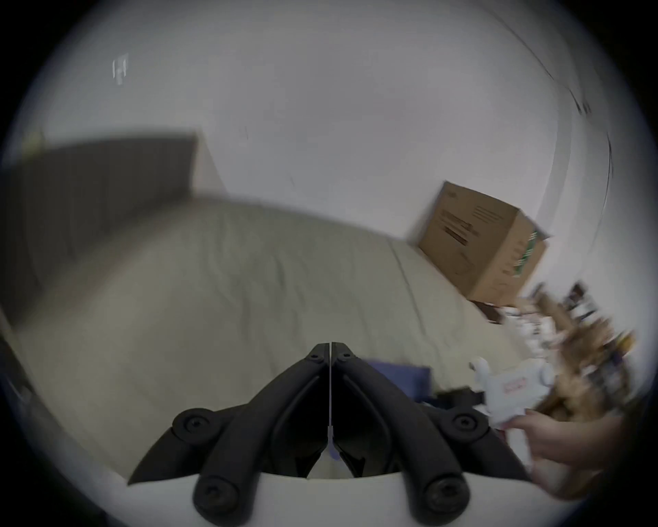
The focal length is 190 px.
> Has the spot at pixel (487,207) got more than 23 inches of space between it and the camera? Yes or no?
yes
> Find the distance between the spot at pixel (374,235) and the camera. Reply in plain English.
42 inches.
> Can you tell how far the spot at pixel (251,120) is from the camera? Reply in plain English.
32 inches from the camera.
> If you measured straight from the spot at pixel (374,235) to the spot at pixel (487,207) with a ruler, what would you get? Reply in plain English.
About 25 inches, straight-line.
> Is the spot at pixel (222,289) out past 20 inches from the camera? Yes or no?
no
